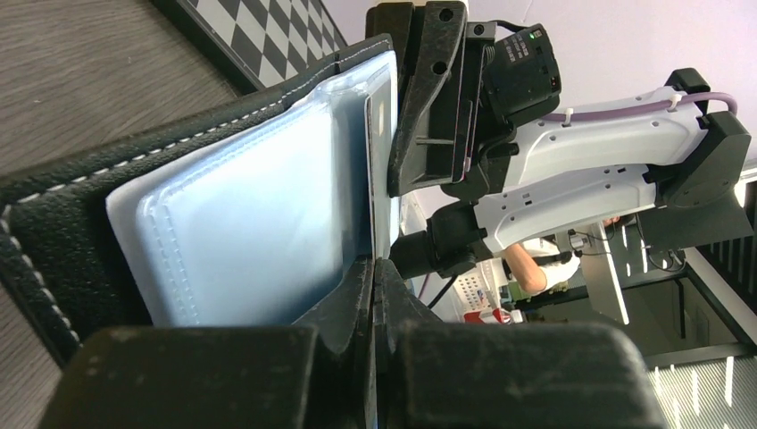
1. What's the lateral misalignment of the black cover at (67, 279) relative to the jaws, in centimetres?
4.5 centimetres left
